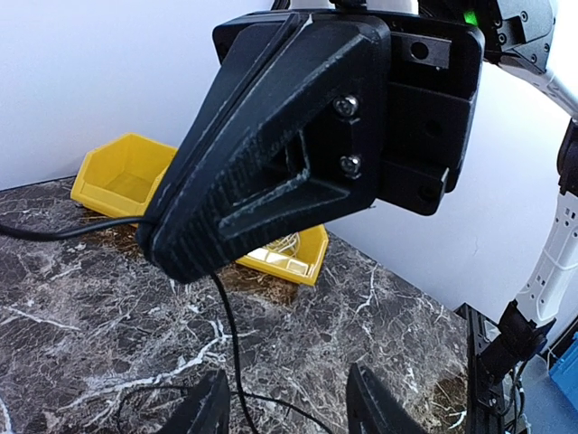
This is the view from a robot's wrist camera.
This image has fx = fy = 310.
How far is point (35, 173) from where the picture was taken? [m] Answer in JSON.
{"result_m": 0.40}
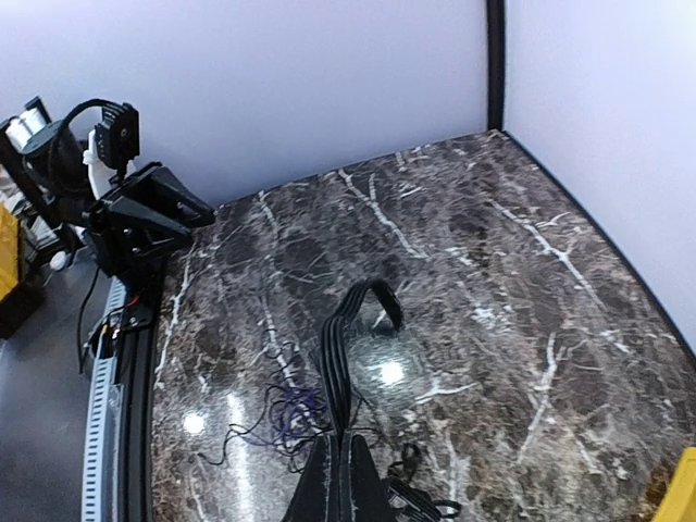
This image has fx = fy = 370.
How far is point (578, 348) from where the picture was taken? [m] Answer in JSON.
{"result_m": 0.38}
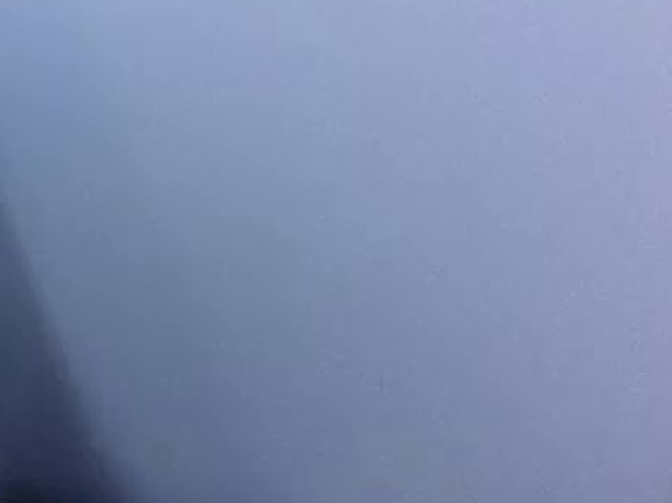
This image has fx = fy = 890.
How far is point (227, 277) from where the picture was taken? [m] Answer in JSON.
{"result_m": 0.64}
